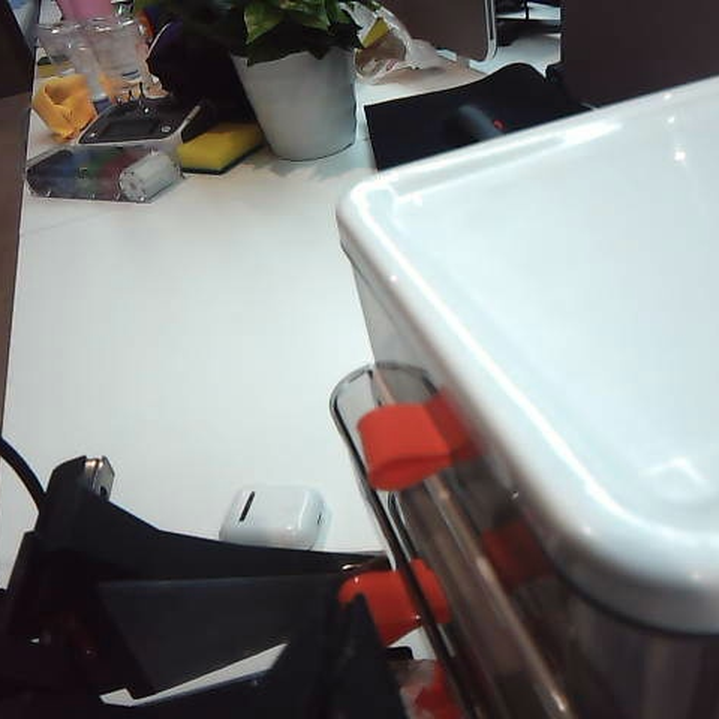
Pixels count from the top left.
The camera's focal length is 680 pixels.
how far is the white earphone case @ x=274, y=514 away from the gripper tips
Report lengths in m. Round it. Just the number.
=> 0.30
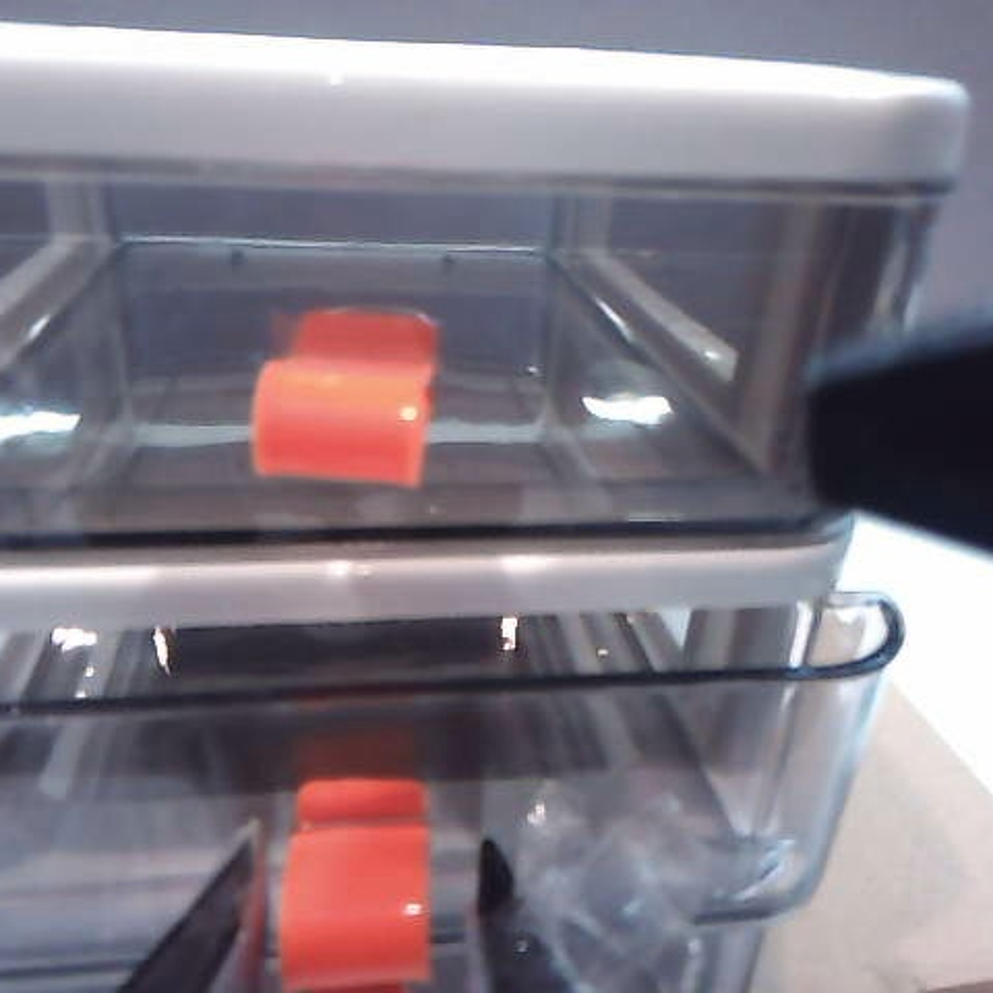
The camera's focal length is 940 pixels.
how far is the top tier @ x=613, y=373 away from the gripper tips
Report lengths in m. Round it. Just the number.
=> 0.06
